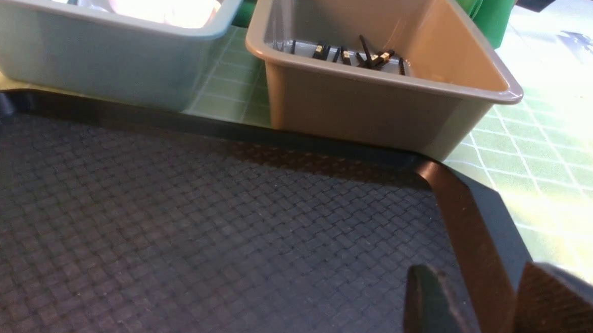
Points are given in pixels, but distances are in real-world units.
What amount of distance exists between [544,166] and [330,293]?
0.928 ft

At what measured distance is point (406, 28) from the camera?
56.9 centimetres

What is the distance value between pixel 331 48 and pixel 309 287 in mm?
393

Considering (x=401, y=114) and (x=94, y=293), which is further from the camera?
(x=401, y=114)

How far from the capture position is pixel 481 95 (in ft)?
1.104

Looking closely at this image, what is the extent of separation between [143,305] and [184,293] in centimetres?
2.2

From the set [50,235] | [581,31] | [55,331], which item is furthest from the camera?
[581,31]

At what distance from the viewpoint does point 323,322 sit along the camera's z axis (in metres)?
0.252

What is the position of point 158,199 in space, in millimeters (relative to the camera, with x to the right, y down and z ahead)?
(-95, 23, 321)

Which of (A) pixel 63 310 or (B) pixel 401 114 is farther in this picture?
(B) pixel 401 114

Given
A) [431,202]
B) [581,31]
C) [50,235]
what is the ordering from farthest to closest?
[581,31] > [431,202] > [50,235]

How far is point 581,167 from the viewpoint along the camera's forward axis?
1.445 feet

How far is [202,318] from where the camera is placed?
9.72 inches

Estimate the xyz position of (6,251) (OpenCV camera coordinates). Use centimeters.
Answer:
(-16.7, 4.9, 27.0)

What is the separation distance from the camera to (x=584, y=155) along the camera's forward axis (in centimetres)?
46.1

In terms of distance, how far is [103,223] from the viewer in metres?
0.297

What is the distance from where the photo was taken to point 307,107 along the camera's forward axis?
375 mm

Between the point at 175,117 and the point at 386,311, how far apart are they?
9.33 inches

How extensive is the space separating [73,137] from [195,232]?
144mm

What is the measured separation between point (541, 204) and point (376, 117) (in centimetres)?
15.9

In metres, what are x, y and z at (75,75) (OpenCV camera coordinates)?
(-0.187, -0.076, 0.399)

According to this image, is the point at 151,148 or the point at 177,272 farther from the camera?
the point at 151,148

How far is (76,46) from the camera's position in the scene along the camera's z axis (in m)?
0.372
